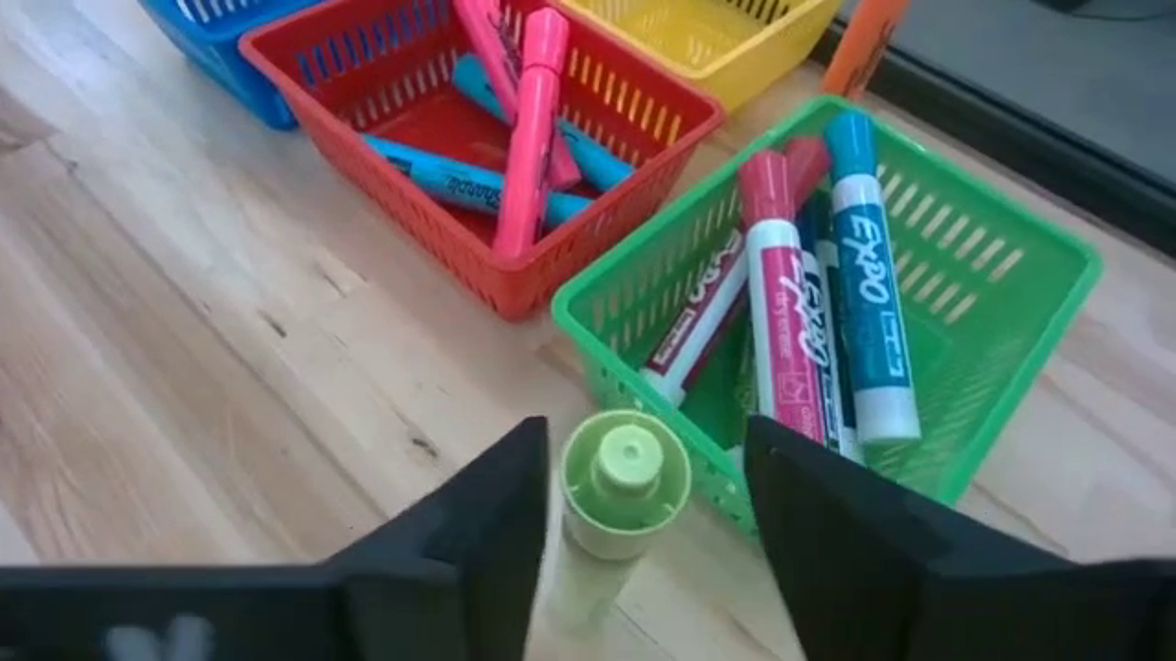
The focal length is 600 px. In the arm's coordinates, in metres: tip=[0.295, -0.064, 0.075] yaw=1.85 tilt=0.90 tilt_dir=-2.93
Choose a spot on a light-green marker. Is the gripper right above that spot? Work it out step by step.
Light-green marker: at (623, 481)
Going straight down, the gripper lands at: (597, 542)
Error right in the picture: about -0.008 m (measured parallel to the ground, though from here the point appears right of the landing spot)
Error up in the picture: about -0.016 m (measured parallel to the ground, though from here the point appears above the landing spot)
Picture right, in the arm's axes = (cos(yaw), sin(yaw)) = (cos(1.85), sin(1.85)) = (-0.276, 0.961)
Picture up, in the arm's axes = (-sin(yaw), cos(yaw)) = (-0.961, -0.276)
Move = error right * picture right + error up * picture up = -0.008 * (-0.276, 0.961) + (-0.016) * (-0.961, -0.276) = (0.018, -0.003) m
Target = tip + move = (0.295, -0.064) + (0.018, -0.003) = (0.313, -0.067) m
Distance to move = sqrt(0.018^2 + (-0.003)^2) = 0.018 m
Lined up (within 0.02 m)? 0.018 < 0.02, so yes
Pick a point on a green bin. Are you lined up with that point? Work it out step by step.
Green bin: at (1029, 296)
Going straight down, the gripper lands at: (597, 542)
Error right in the picture: about 0.150 m
Error up in the picture: about 0.079 m
Picture right, in the arm's axes = (cos(yaw), sin(yaw)) = (cos(1.85), sin(1.85)) = (-0.276, 0.961)
Picture up, in the arm's axes = (-sin(yaw), cos(yaw)) = (-0.961, -0.276)
Move = error right * picture right + error up * picture up = 0.150 * (-0.276, 0.961) + 0.079 * (-0.961, -0.276) = (-0.117, 0.122) m
Target = tip + move = (0.295, -0.064) + (-0.117, 0.122) = (0.178, 0.058) m
Distance to move = sqrt((-0.117)^2 + 0.122^2) = 0.169 m
Lined up (within 0.02 m)? 0.169 >= 0.02, so no
